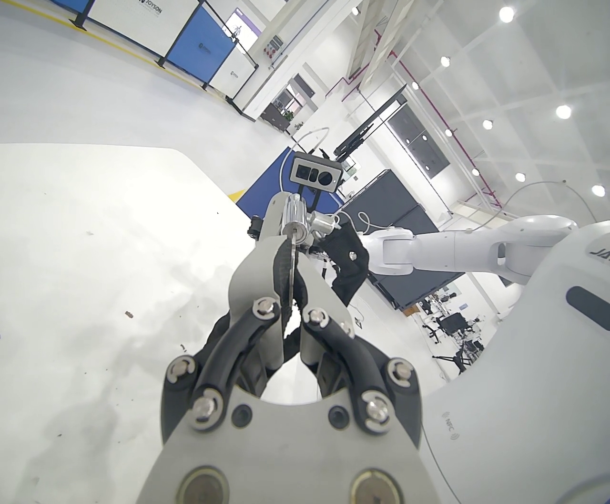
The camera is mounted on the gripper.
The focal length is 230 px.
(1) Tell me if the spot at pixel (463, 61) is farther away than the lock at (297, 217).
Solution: Yes.
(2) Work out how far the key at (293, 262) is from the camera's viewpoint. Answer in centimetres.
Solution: 12.5cm.
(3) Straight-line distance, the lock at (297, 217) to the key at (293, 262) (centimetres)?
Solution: 5.4cm.
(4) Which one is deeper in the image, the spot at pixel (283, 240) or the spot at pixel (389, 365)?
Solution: The spot at pixel (283, 240).
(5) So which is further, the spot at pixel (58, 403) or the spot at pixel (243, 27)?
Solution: The spot at pixel (243, 27).
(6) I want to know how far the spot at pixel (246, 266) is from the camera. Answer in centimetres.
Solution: 11.0cm.
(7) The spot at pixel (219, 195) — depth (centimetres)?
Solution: 70.7cm.
